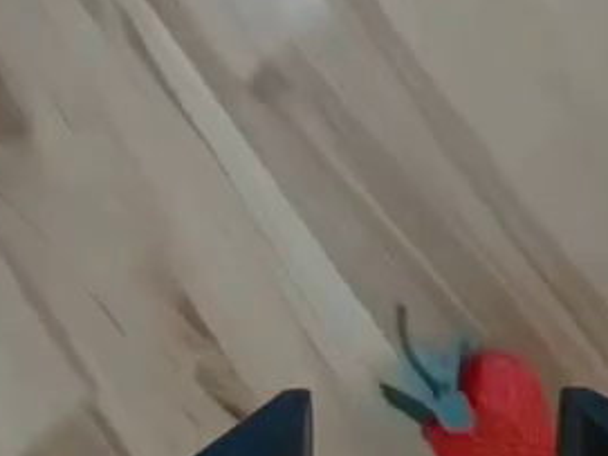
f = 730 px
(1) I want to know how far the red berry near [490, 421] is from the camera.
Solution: 16.8 centimeters
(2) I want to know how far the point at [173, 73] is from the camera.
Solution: 23.4 centimeters
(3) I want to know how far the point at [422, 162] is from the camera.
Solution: 20.1 centimeters
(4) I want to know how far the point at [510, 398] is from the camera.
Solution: 17.0 centimeters
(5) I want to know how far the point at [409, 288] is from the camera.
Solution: 20.0 centimeters
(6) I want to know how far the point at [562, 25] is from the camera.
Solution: 18.8 centimeters
